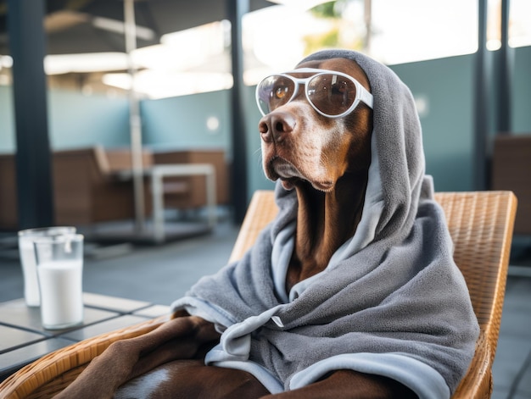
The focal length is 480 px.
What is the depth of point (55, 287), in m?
1.431
